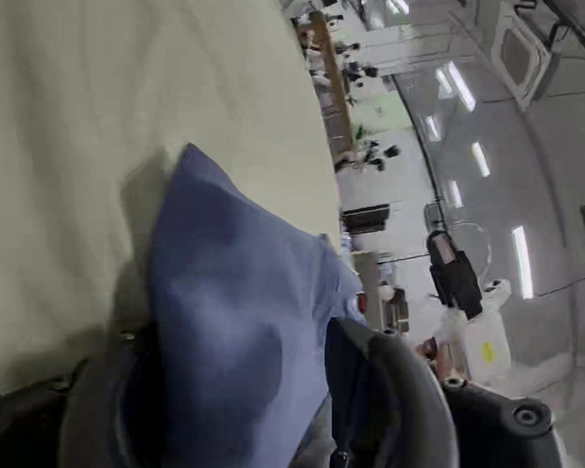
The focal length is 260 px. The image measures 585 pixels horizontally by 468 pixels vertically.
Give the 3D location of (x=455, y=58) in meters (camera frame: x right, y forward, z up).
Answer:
(4.898, 5.519, 4.739)

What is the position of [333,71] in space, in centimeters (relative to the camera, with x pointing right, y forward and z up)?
(29.5, 147.7, 102.9)

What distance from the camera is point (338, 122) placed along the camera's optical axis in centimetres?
205.6

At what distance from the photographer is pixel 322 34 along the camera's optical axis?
1.204 m

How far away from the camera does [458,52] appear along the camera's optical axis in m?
5.316

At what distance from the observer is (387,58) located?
18.645 ft

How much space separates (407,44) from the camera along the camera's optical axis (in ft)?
17.375

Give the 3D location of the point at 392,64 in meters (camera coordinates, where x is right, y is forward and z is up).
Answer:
(2.882, 5.857, 4.448)

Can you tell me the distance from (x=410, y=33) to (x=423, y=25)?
0.534m

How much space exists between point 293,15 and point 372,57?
19.793 ft

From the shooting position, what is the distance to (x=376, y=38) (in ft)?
17.428

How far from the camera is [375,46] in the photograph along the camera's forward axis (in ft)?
17.570

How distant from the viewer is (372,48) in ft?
17.707

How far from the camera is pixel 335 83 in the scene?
1.573m
